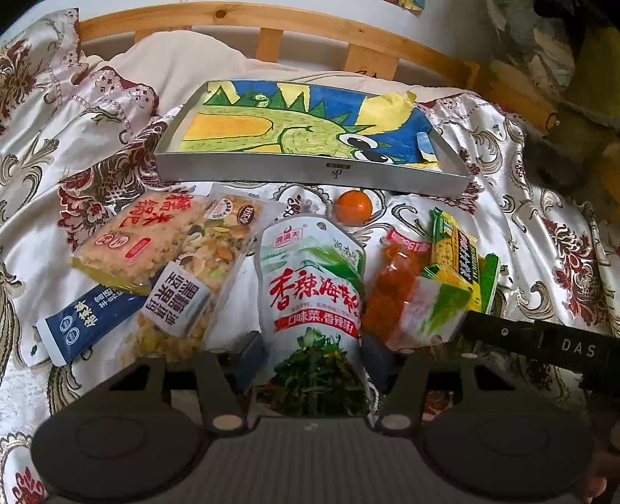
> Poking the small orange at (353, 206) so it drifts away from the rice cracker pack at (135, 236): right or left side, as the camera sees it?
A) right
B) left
B
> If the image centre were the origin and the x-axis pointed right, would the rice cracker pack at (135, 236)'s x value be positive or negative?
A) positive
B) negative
B
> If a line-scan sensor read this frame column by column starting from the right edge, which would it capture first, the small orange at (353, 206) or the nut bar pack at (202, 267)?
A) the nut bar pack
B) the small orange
B
